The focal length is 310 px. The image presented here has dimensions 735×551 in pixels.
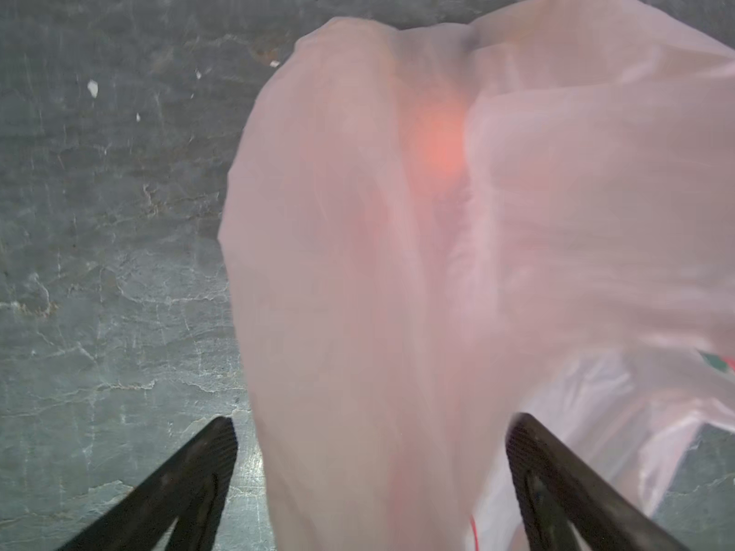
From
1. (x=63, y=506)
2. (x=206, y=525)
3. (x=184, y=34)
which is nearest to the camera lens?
(x=206, y=525)

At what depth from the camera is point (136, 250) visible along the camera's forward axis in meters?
0.22

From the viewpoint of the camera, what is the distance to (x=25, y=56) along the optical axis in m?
0.21

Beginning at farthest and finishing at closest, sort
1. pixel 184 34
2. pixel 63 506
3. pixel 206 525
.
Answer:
pixel 184 34 > pixel 63 506 > pixel 206 525

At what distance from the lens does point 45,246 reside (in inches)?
8.38

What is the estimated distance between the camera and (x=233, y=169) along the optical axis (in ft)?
0.78

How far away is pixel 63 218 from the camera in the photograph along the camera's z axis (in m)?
0.21

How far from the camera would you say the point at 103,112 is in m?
0.22

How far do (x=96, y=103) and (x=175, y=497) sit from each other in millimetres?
269

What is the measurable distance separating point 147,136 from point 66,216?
0.07 m

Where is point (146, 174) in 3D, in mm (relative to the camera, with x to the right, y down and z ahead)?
(-161, -69, 226)

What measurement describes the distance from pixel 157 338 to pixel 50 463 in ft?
0.30

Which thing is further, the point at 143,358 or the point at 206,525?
the point at 143,358

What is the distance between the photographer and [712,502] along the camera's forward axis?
12.63 inches

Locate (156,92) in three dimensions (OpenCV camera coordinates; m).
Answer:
(-0.158, -0.129, 0.229)

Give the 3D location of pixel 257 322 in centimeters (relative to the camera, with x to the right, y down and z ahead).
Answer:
(-7.8, 3.1, 22.3)

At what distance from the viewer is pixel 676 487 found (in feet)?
1.02

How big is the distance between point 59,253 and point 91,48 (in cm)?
14.1

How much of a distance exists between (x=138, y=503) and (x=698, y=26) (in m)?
0.62

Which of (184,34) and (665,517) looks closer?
(184,34)

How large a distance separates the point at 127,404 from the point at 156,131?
18.4 cm

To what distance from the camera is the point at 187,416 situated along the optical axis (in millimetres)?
227

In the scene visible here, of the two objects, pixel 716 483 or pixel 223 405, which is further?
pixel 716 483
